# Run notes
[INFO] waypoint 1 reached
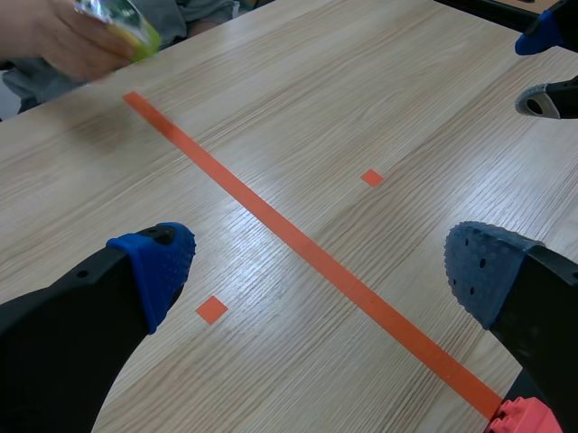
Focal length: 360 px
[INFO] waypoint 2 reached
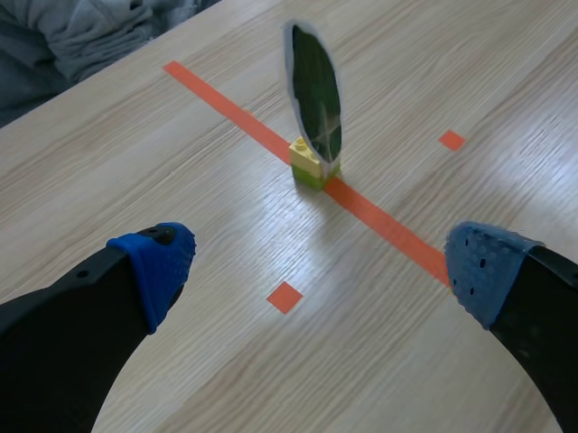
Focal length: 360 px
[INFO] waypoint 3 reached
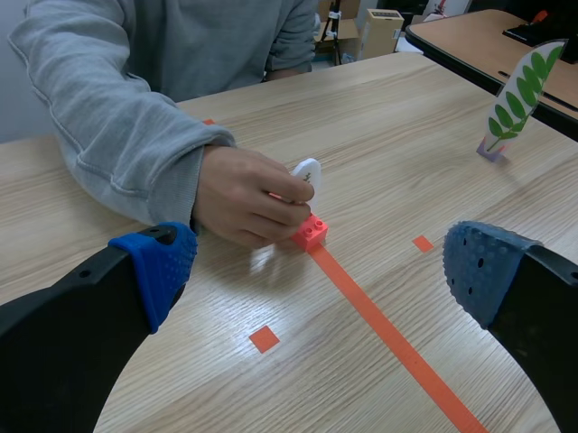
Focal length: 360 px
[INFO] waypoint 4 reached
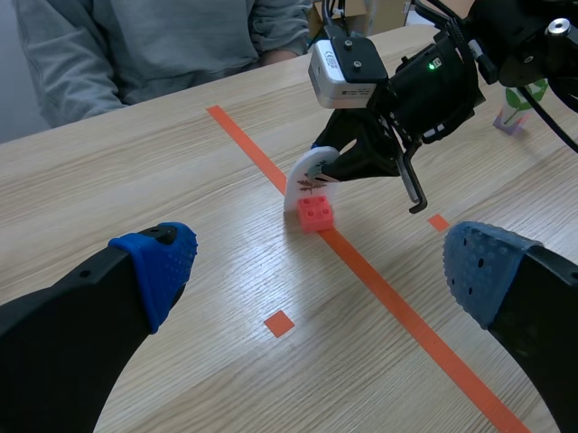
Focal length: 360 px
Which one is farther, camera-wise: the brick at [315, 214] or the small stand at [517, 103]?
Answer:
small stand
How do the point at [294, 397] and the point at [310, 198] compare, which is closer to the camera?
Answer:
point at [294, 397]
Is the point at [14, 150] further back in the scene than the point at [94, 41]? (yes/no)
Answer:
no
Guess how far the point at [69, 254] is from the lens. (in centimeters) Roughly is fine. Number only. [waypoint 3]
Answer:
36
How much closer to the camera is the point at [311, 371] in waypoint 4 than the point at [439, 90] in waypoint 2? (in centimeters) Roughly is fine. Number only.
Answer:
7
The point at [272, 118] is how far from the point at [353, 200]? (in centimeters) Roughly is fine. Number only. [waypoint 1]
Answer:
16
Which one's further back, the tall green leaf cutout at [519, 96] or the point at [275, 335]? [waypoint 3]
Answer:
tall green leaf cutout at [519, 96]
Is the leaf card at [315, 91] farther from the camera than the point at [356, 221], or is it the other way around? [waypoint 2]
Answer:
point at [356, 221]
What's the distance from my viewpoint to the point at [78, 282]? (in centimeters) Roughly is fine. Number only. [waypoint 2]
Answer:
7
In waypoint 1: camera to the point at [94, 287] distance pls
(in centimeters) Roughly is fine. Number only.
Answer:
8
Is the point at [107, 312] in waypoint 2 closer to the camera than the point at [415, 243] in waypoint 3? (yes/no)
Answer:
yes
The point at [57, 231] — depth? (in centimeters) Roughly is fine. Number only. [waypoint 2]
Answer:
34
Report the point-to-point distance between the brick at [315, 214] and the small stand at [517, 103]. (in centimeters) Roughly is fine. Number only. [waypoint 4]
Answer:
34
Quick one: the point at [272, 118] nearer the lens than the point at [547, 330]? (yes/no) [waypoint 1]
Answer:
no
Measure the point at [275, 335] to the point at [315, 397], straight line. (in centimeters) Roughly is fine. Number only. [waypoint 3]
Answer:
6
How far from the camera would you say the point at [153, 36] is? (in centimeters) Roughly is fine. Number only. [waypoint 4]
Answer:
57
